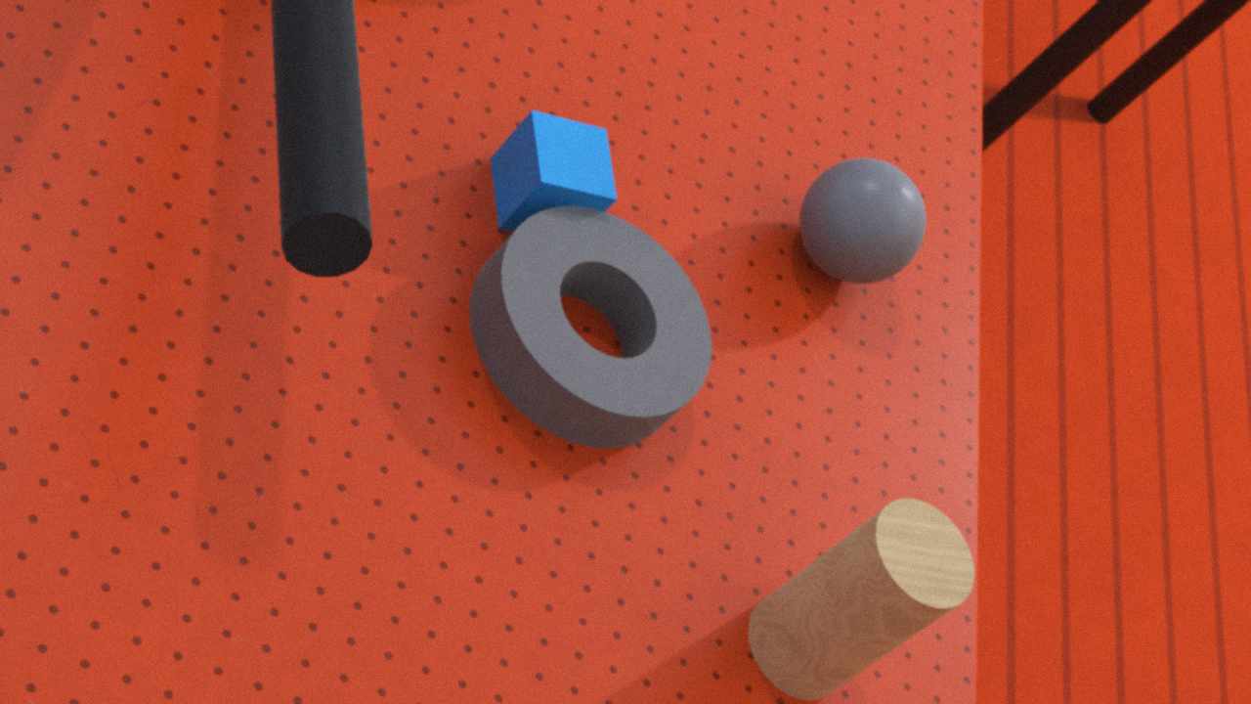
Q: Estimate the camera's range to the ball at pixel 862,220.
a) 507 mm
b) 760 mm
A: b)
Q: Estimate the camera's range to the block at pixel 551,168.
a) 1121 mm
b) 709 mm
c) 448 mm
d) 283 mm
A: b)
Q: Estimate the camera's range to the cylinder at pixel 861,599.
a) 1388 mm
b) 656 mm
c) 2938 mm
d) 310 mm
A: b)
Q: Estimate the camera's range to the spot at 287,223.
a) 862 mm
b) 593 mm
A: b)
Q: Estimate the camera's range to the spot at 764,526.
a) 399 mm
b) 718 mm
A: b)
